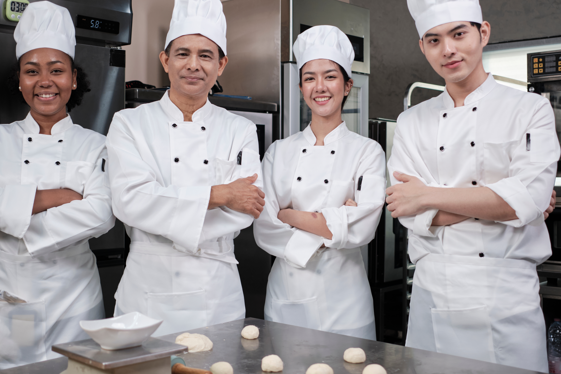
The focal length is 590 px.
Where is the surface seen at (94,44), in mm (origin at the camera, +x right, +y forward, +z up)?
(-846, 2666, 650)

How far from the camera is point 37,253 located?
200 cm

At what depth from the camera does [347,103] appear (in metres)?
3.45

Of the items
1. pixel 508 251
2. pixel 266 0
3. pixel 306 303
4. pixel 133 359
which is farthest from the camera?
pixel 266 0

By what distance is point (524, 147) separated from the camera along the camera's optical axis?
1876 mm

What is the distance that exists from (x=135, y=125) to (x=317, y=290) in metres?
0.91

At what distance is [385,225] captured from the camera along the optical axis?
364 centimetres

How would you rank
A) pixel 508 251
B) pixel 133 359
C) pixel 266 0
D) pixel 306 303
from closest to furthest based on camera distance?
pixel 133 359 → pixel 508 251 → pixel 306 303 → pixel 266 0

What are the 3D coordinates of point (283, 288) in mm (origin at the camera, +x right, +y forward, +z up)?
(10, 2301, -397)

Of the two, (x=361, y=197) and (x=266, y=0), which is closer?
(x=361, y=197)

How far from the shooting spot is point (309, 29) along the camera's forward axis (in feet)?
8.07

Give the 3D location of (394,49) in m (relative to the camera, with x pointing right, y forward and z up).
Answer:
(0.94, 4.86, 1.13)

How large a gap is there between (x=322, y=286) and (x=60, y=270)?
97cm

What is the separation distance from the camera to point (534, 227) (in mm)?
1923

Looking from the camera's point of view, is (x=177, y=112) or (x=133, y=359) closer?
(x=133, y=359)

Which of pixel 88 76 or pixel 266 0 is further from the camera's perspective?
pixel 266 0

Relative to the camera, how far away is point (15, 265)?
206 cm

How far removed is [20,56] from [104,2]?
58 cm

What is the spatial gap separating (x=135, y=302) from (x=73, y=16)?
1287mm

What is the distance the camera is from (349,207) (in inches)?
86.2

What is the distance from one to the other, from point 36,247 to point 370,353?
1207 millimetres

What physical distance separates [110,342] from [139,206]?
93cm

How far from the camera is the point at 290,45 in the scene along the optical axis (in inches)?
125
